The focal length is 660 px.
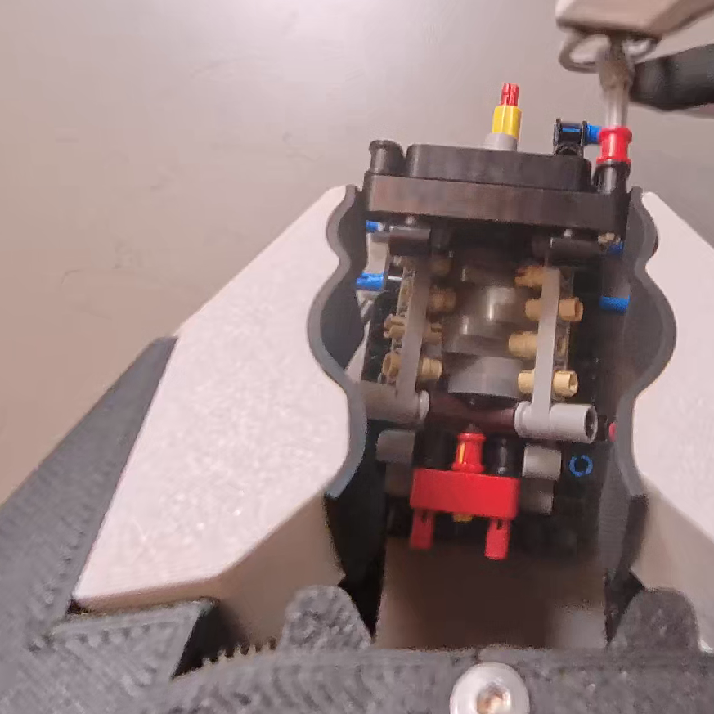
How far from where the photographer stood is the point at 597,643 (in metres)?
0.160

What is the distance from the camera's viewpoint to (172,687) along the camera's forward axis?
2.38 inches

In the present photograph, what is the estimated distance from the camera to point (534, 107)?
0.580 ft

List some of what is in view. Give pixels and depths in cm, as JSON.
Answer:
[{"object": "lego assembly", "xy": [488, 328], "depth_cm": 13.9}, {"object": "red bush", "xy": [612, 145], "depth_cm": 12.4}, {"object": "small grey steering wheel", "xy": [586, 52], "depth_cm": 12.6}]

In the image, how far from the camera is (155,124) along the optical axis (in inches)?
7.91

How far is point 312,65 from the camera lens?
7.59 inches

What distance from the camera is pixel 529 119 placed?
0.581 ft

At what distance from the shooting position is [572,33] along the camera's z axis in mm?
122

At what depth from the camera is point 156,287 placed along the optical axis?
0.195m
